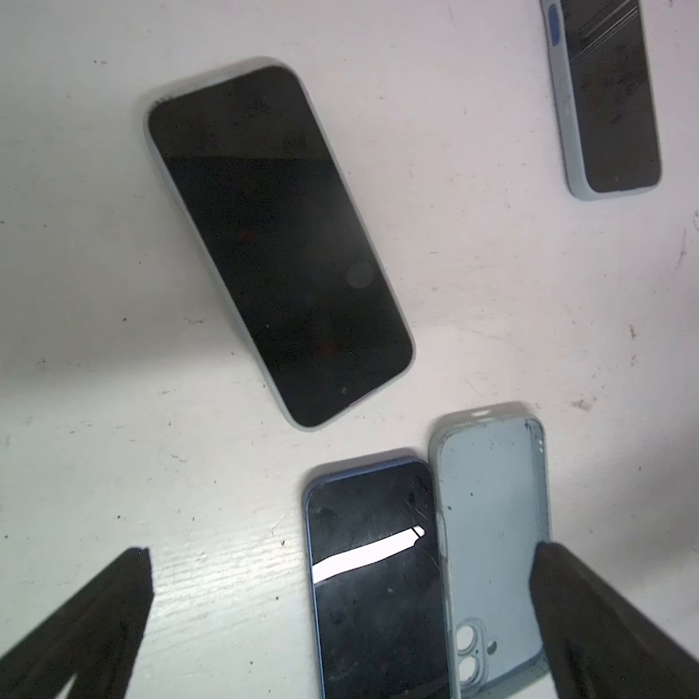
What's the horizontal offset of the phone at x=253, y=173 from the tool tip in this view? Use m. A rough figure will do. left: 0.04
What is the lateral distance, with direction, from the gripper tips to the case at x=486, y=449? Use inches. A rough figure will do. right: 3
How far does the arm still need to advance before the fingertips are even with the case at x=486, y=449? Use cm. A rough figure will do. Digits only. 12
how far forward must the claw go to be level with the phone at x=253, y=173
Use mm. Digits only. 128
